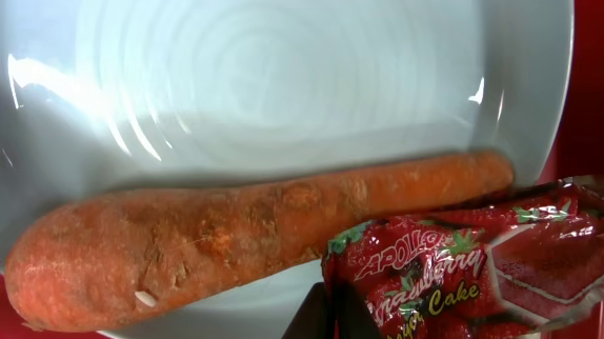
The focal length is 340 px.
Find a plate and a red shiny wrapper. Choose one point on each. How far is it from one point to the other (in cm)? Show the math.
Plate: at (183, 87), depth ≈ 10.9 cm
Red shiny wrapper: at (478, 273), depth ≈ 10.4 cm
Difference in the image plane ≈ 10.9 cm
Depth difference = 10.9 - 10.4 = 0.5 cm
Total distance = sqrt(difference in the image plane^2 + depth difference^2) = sqrt(10.9^2 + 0.5^2) = 10.9 cm
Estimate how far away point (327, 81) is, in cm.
11.4
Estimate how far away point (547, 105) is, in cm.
11.2
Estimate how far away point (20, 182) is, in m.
0.105
